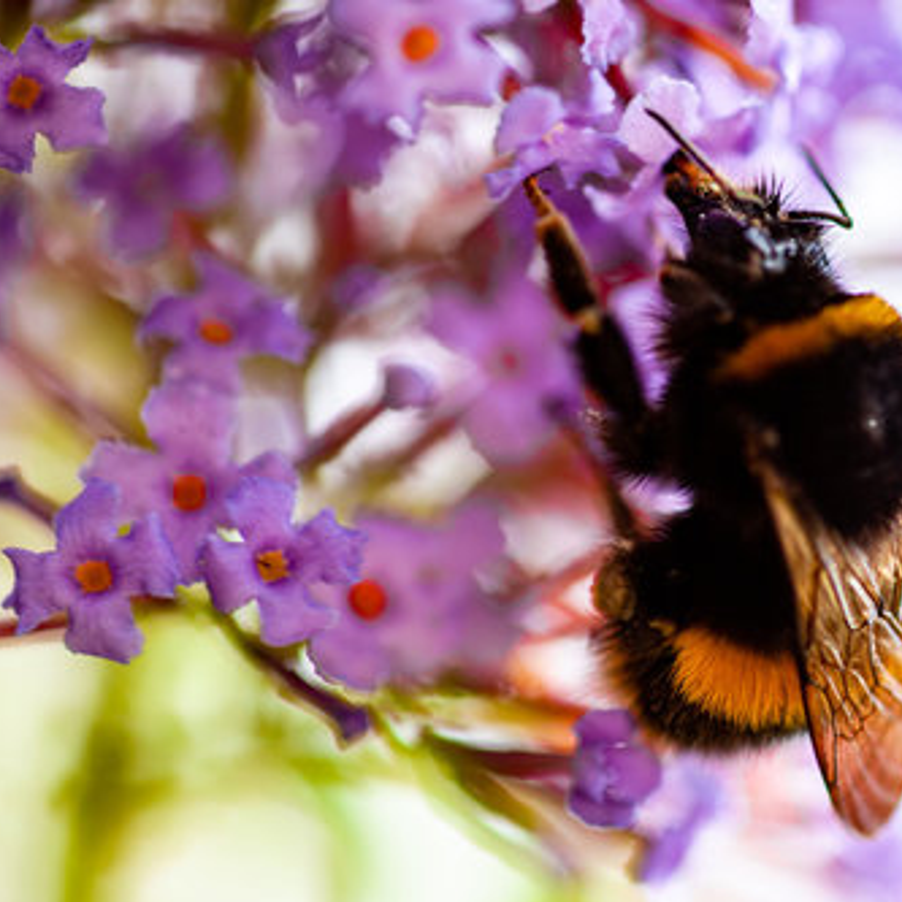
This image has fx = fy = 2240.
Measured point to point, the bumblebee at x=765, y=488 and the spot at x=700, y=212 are 0.011 metres apart.
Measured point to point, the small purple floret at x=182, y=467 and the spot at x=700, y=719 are 0.022 metres apart.
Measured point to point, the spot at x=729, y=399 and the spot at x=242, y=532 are 0.018 metres apart.
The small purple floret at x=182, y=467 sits 0.081 metres from the camera.
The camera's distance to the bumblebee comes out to 0.079 metres.
